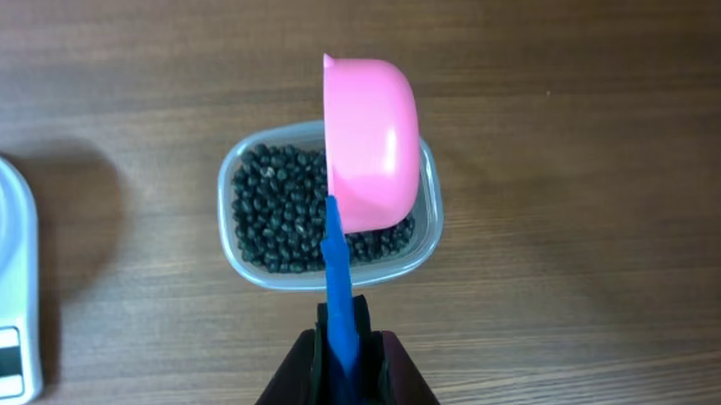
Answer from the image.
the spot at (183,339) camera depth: 13 inches
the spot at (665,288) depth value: 15 inches
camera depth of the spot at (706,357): 14 inches
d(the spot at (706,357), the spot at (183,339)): 18 inches
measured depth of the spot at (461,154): 15 inches
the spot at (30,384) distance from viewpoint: 12 inches
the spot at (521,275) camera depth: 14 inches
